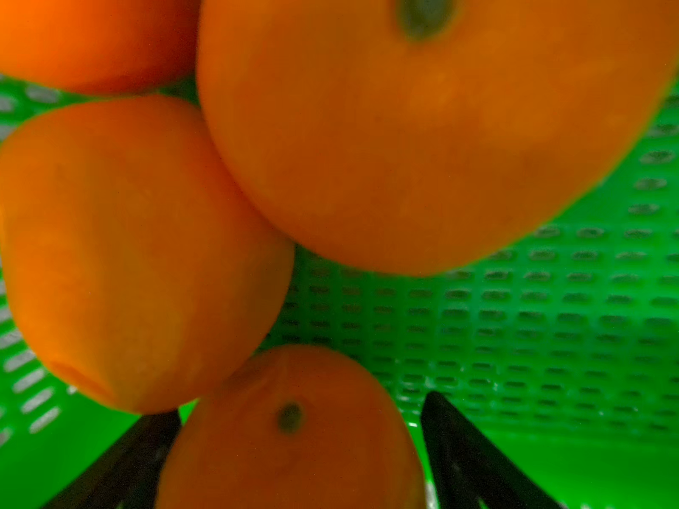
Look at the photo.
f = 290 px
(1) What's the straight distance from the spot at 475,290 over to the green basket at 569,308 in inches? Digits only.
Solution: 1.1
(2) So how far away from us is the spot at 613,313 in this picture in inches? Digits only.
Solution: 4.0
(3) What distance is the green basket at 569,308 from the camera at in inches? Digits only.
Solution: 4.0
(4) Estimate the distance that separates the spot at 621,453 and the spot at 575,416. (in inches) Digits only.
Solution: 0.8
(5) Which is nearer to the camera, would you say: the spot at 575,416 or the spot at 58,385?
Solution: spot at 58,385
